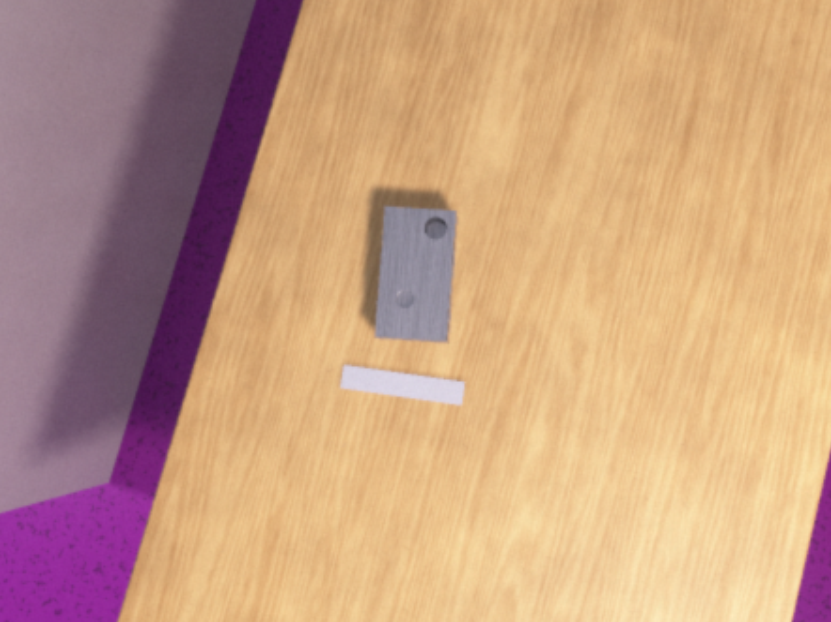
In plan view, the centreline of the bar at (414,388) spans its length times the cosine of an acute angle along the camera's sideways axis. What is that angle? Roughly 8°.
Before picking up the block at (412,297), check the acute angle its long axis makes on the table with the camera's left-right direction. Roughly 86°.
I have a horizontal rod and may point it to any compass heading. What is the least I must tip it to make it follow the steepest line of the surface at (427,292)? Roughly 0°.
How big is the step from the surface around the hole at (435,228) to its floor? Roughly 0.02 m.
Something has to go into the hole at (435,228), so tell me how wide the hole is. Roughly 0.02 m.
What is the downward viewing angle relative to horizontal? Roughly 83°.
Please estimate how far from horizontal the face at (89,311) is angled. Roughly 90°.
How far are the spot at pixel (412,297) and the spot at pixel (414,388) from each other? Roughly 0.08 m.
